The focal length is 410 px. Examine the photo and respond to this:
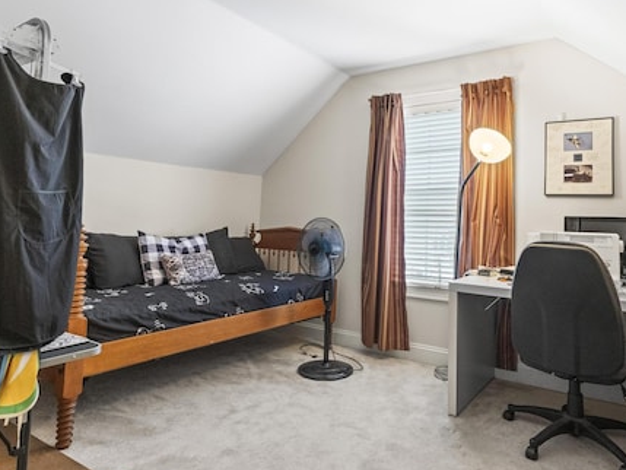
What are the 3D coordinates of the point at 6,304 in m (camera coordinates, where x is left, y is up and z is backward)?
(0.77, -0.18, -1.17)

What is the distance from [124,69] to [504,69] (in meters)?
2.63

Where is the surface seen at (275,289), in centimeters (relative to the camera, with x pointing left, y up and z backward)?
(27, -43, -325)

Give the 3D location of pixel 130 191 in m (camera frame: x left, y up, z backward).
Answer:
(1.46, 0.35, -3.61)

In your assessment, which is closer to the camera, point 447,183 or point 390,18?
point 390,18

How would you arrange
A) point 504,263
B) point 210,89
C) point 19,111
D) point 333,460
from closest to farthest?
point 19,111, point 333,460, point 504,263, point 210,89

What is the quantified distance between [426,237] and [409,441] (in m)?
1.75

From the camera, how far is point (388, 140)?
3.41m

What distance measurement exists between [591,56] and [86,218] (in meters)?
3.77

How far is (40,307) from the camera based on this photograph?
1.22 metres

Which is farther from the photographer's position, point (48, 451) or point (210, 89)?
point (210, 89)

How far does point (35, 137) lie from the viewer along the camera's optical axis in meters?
1.21

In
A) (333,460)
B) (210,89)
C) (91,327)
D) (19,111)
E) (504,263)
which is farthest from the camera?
(210,89)

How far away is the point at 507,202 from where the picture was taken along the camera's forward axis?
2.80m

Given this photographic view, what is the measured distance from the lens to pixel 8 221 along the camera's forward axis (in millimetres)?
1162

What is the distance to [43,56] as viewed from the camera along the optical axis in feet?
4.53

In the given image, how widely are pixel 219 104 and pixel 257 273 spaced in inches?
59.1

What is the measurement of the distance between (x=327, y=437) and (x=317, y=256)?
127cm

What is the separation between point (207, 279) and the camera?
11.3 ft

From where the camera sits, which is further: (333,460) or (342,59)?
(342,59)

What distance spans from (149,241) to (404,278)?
80.0 inches

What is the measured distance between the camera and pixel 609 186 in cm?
244

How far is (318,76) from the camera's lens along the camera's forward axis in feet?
12.0
